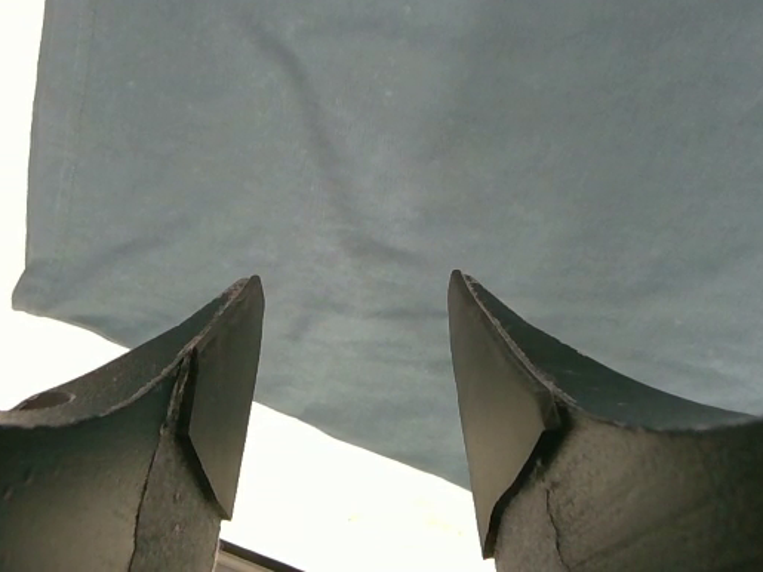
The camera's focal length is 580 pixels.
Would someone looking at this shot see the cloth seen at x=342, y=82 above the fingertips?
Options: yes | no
yes
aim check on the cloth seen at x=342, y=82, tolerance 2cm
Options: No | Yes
No
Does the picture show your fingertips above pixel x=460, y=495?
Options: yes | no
yes
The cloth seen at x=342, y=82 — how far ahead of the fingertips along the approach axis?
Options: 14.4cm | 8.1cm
14.4cm
